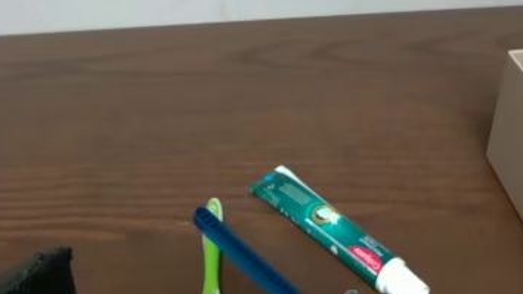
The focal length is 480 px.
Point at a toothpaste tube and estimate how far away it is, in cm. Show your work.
Position in the image: (381, 268)
Opposite edges: (332, 251), (354, 223)
Apparent span = sqrt((354 - 332)**2 + (251 - 223)**2) = 36 px
Actual span ~ 2.1 cm
Distance = focal length * actual span / apparent span = 480 * 2.1 / 36 = 28.0 cm
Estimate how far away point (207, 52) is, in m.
0.539
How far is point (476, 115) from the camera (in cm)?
41.7
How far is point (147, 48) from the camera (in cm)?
55.6
